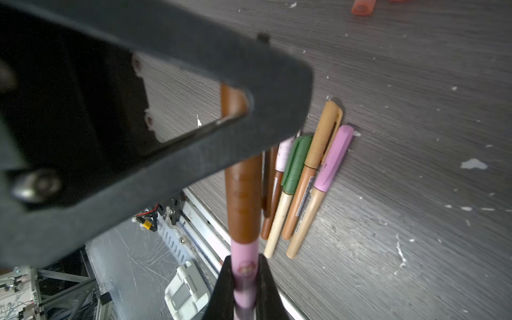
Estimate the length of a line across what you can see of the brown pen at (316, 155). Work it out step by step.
True size ≈ 13.5 cm
Opposite edges: (286, 239), (336, 104)
Size in pixels = √((336 − 286)² + (239 − 104)²) = 144 px
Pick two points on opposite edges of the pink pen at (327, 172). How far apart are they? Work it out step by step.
True size ≈ 13.7 cm
Opposite edges: (289, 257), (349, 125)
Size in pixels = √((349 − 289)² + (257 − 125)²) = 145 px
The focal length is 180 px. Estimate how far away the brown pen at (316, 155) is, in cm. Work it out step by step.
Distance from the camera = focal length × true size / size in pixels = 180 × 13.5 / 144 = 16.9 cm
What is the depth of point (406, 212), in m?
0.140
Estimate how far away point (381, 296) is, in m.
0.152
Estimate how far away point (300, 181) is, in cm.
17.9
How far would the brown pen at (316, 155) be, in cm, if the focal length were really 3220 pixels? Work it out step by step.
Distance from the camera = focal length × true size / size in pixels = 3220 × 13.5 / 144 = 301.9 cm
